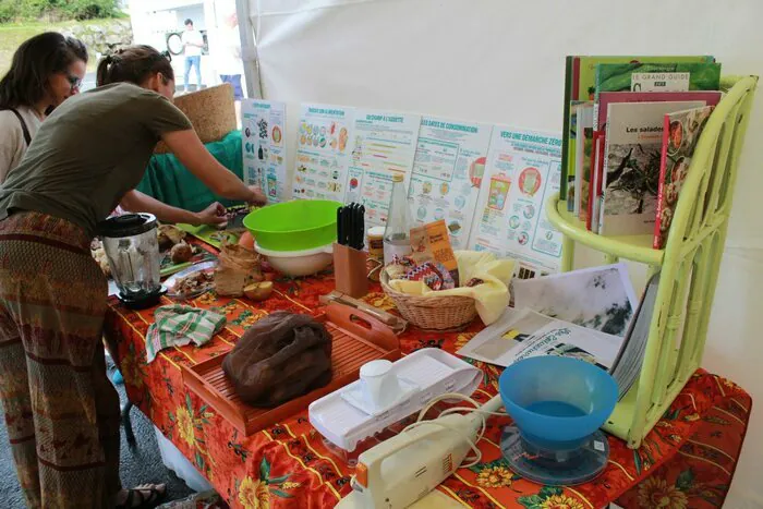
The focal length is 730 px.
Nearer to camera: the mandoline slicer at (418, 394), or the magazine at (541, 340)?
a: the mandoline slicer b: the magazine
a: the mandoline slicer
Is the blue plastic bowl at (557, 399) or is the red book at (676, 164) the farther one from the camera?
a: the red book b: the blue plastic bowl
b: the blue plastic bowl
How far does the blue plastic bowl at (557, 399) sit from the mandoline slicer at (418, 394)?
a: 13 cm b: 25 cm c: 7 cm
b: 25 cm
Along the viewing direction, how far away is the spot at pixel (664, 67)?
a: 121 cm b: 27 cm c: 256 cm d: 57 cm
a: 121 cm
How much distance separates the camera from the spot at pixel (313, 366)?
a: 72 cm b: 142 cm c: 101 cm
b: 142 cm
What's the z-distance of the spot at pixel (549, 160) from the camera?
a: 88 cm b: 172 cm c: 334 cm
b: 172 cm
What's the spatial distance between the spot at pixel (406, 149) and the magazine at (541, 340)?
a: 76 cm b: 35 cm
a: 76 cm
